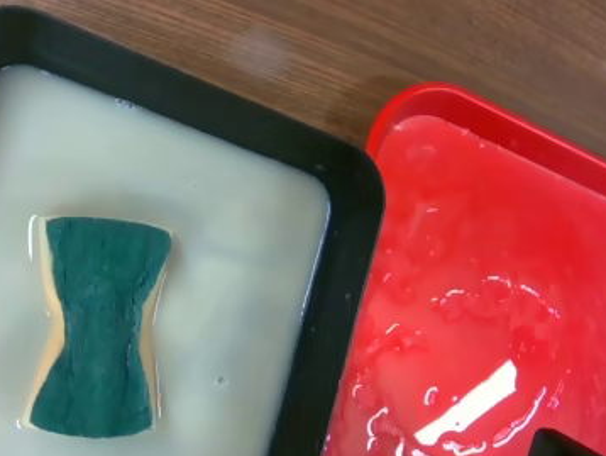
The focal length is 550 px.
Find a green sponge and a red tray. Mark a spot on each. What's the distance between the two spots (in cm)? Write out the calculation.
Green sponge: at (102, 255), depth ≈ 21.9 cm
Red tray: at (557, 272), depth ≈ 33.5 cm
Offset across the image ≈ 24.7 cm
Depth offset = 33.5 - 21.9 = 11.6 cm
Distance = √(offset across the image² + depth offset²) = √(24.7² + 11.6²) = 27.3 cm
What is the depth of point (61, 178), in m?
0.24
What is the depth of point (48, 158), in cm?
24.0
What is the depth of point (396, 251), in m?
0.30
